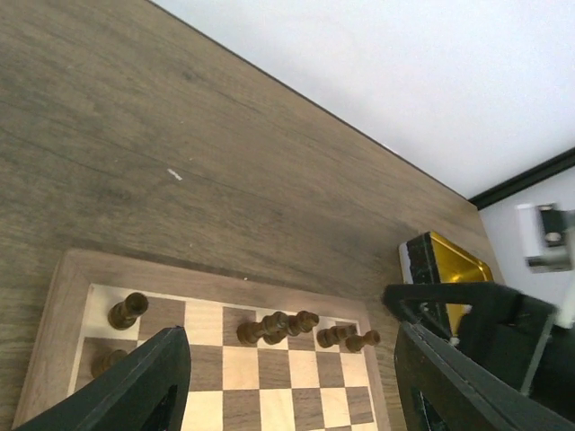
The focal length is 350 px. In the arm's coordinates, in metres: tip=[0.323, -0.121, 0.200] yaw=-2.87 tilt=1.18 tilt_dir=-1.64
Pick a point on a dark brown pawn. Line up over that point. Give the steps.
Dark brown pawn: pixel (124, 313)
Spot straight below the gripper: (103, 416)
Gap right in the image ≈ -0.015 m (measured in the arm's xy plane; from this camera angle, the point appears right of the landing spot)
Gap up in the image ≈ 0.048 m
Image right, in the arm's axes = (cos(yaw), sin(yaw)) = (cos(-2.87), sin(-2.87)) = (-0.963, -0.268)
Image up, in the arm's axes = (-sin(yaw), cos(yaw)) = (0.268, -0.963)
Move = gap right * image right + gap up * image up = -0.015 * (-0.963, -0.268) + 0.048 * (0.268, -0.963) = (0.027, -0.042) m
Target = tip + move = (0.323, -0.121) + (0.027, -0.042) = (0.350, -0.163) m
Distance to move = sqrt(0.027^2 + (-0.042)^2) = 0.050 m
Lined up before the move (within 0.02 m)? 0.050 >= 0.02, so no
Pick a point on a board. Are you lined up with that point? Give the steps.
Board: pixel (294, 383)
Spot straight below the gripper: (103, 416)
Gap right in the image ≈ 0.131 m
Gap up in the image ≈ 0.029 m
Image right, in the arm's axes = (cos(yaw), sin(yaw)) = (cos(-2.87), sin(-2.87)) = (-0.963, -0.268)
Image up, in the arm's axes = (-sin(yaw), cos(yaw)) = (0.268, -0.963)
Move = gap right * image right + gap up * image up = 0.131 * (-0.963, -0.268) + 0.029 * (0.268, -0.963) = (-0.118, -0.063) m
Target = tip + move = (0.323, -0.121) + (-0.118, -0.063) = (0.205, -0.184) m
Distance to move = sqrt((-0.118)^2 + (-0.063)^2) = 0.134 m
Lined up (within 0.02 m)? 0.134 >= 0.02, so no
